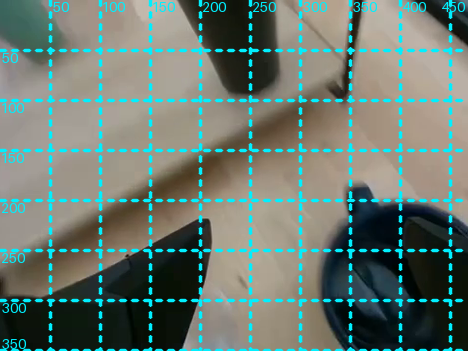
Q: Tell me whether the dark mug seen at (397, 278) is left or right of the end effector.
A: right
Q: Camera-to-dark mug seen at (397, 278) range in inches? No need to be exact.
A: 10 inches
